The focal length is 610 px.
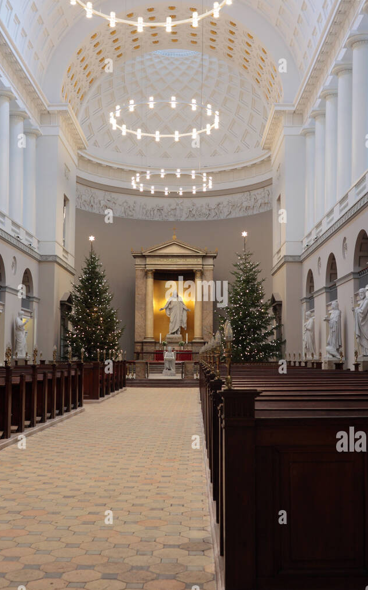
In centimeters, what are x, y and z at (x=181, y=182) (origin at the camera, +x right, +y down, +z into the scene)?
(-12, -609, 3353)

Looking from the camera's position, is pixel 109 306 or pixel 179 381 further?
pixel 109 306

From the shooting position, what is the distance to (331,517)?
10.5 feet

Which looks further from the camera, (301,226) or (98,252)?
(98,252)

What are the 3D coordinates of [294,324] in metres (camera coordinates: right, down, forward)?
(4.57, 1.22, 25.16)

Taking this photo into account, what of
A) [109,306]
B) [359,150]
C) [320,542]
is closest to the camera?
[320,542]

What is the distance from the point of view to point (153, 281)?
1231 inches

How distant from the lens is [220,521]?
385cm

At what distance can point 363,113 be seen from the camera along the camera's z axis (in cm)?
1777

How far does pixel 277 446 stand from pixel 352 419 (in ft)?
1.43

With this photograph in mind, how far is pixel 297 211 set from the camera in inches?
1026

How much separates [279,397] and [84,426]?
6.73m

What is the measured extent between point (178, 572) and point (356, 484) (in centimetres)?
124

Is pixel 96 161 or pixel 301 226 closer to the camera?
pixel 301 226

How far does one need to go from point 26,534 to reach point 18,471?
243cm

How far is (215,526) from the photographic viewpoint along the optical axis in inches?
178

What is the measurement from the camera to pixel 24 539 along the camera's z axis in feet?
14.2

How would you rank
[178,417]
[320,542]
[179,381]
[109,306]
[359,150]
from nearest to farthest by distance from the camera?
[320,542] → [178,417] → [359,150] → [179,381] → [109,306]

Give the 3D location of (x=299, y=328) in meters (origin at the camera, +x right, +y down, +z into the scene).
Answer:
(4.77, 1.38, 25.06)

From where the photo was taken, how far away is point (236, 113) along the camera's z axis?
32348mm

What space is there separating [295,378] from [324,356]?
12.7 metres

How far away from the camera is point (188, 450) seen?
8.14 m

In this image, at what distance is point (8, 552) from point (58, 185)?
23.9 metres
